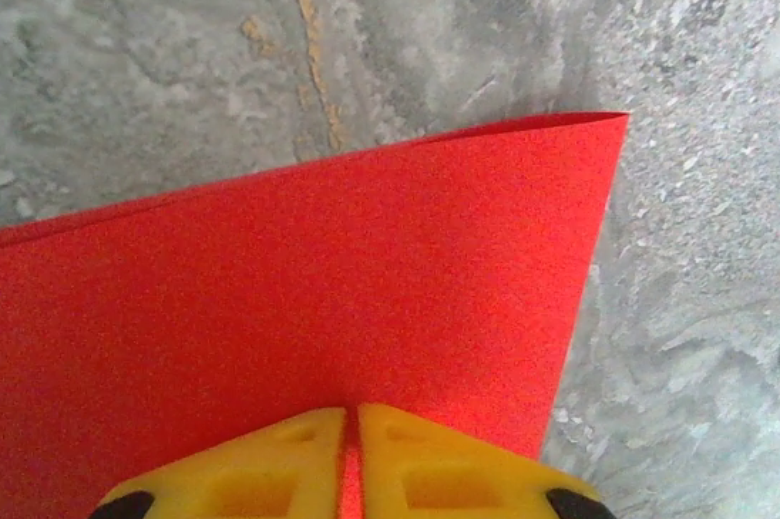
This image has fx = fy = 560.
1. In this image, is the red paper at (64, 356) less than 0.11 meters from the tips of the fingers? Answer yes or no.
Yes.
